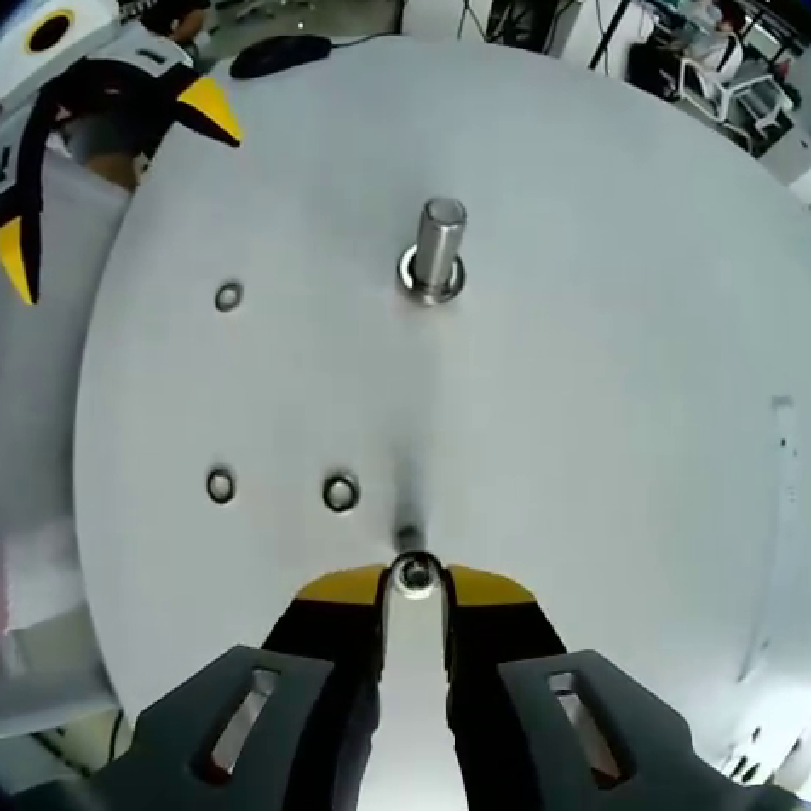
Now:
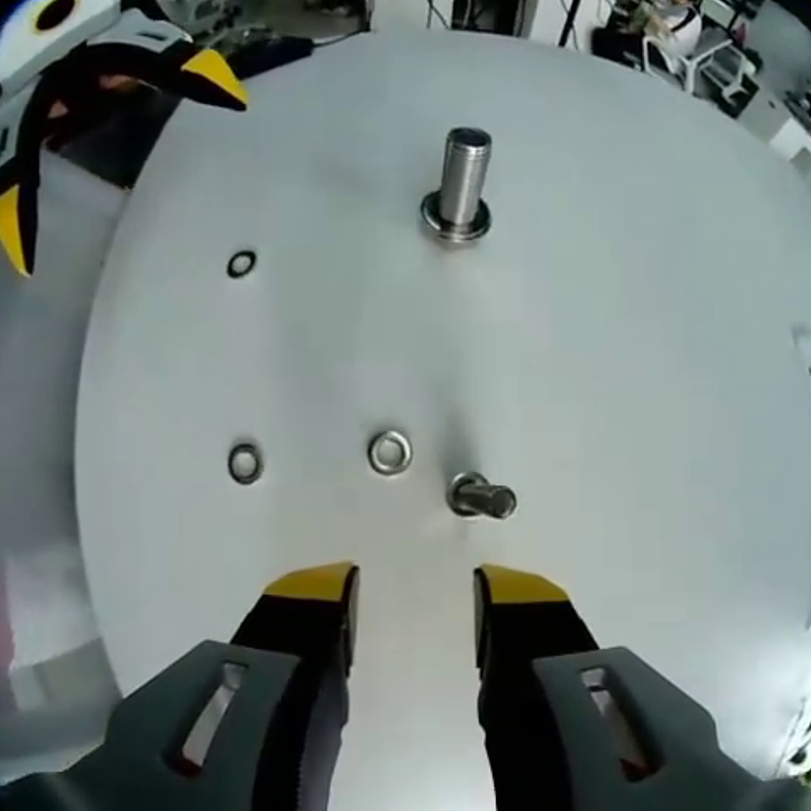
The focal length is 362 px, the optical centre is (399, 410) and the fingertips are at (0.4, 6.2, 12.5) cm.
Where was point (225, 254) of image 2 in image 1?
[213, 286]
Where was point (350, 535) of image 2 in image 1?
[305, 560]
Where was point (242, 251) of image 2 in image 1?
[229, 283]
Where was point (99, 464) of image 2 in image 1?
[92, 466]
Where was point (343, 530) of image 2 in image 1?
[299, 555]
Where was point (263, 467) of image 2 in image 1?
[235, 491]
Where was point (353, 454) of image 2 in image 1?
[311, 490]
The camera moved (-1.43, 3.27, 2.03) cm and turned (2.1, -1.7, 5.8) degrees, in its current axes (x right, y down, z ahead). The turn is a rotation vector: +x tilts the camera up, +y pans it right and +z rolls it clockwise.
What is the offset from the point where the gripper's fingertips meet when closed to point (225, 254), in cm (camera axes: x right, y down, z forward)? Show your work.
In image 1: (213, 286)
Lens distortion: too large to triangulate
Estimated depth ~ 18.2 cm
Right of the camera ~ -10.2 cm
Down from the camera ~ -9.2 cm
Offset = (right, down, depth) - fingertips = (-10.2, -9.2, 18.2) - (0.4, 6.2, 12.5) = (-10.6, -15.4, 5.7) cm
Between the fingers? no
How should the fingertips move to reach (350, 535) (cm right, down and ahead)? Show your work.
In image 1: (305, 560)
Lens distortion: too large to triangulate
Estimated depth ~ 15.0 cm
Right of the camera ~ -2.1 cm
Down from the camera ~ 5.5 cm
Offset = (right, down, depth) - fingertips = (-2.1, 5.5, 15.0) - (0.4, 6.2, 12.5) = (-2.5, -0.7, 2.5) cm
Between the fingers? no
